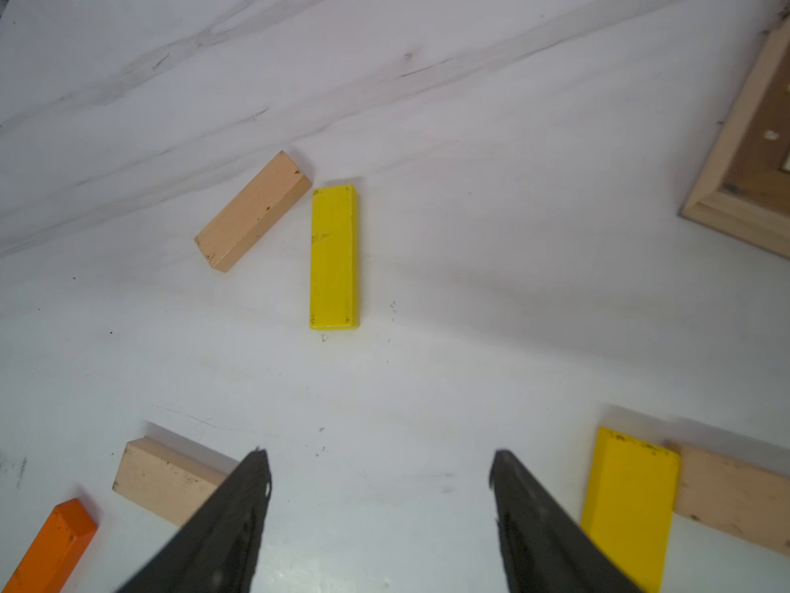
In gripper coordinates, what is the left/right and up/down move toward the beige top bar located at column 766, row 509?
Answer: You'd move 0.166 meters right and 0.057 meters down.
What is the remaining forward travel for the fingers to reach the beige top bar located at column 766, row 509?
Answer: 0.026 meters or so.
